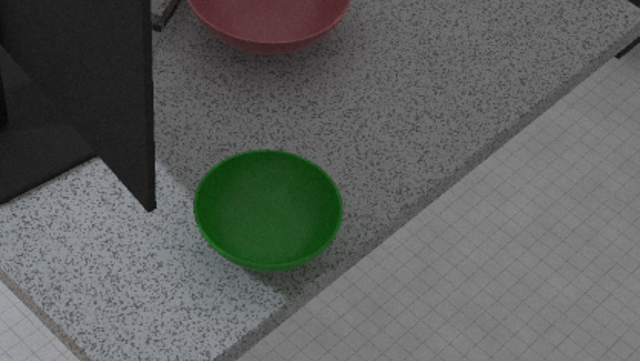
**Question:** What's the spatial distance between the point at x=71, y=19 and the bowl seen at x=267, y=209 in centimeters? Reply in plain English.
**Answer:** ~31.5 centimeters

**Question:** What's the length of the vector from the point at x=215, y=234 to the point at x=250, y=205 in centimeters? Reply in plain English.
**Answer:** It comes to 5.7 centimeters.

**Question:** Range to the bowl seen at x=267, y=209 in centimeters? Reply in plain English.
**Answer:** Maybe 120.7 centimeters.

**Question:** How far into the scene is the point at x=303, y=329, counting from the camera in centimeters? Reply in plain English.
**Answer:** The depth is 203.6 centimeters.

**Question:** Ranking the point at x=250, y=205 and the point at x=71, y=19 by distance from the camera, which comes out farther? Reply in plain English.
**Answer:** My answer is the point at x=250, y=205.

**Question:** Find the distance between the point at x=215, y=234 and the camera. In centimeters, please. Reply in plain English.
**Answer:** Depth: 117.0 centimeters.

**Question:** How far back from the lens is the point at x=22, y=183 in centimeters? Reply in plain English.
**Answer:** Roughly 119.5 centimeters from the viewpoint.

**Question:** Less than 52 centimeters from the camera: is that where the point at x=249, y=246 is?
**Answer:** nope

